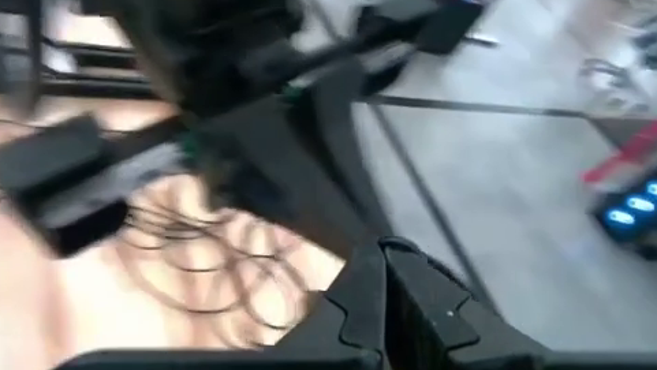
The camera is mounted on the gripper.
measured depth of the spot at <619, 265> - 2.264 metres
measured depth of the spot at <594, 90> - 3.633 metres
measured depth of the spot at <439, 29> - 2.716 metres
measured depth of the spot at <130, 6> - 0.171 metres
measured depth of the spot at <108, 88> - 0.515 metres
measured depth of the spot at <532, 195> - 2.301 metres
